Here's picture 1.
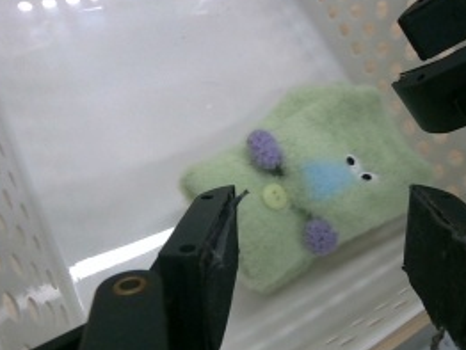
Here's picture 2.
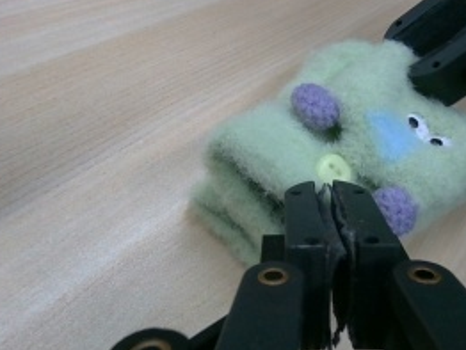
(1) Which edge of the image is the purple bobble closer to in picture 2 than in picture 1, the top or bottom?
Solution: top
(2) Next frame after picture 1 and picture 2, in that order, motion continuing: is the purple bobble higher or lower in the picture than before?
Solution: higher
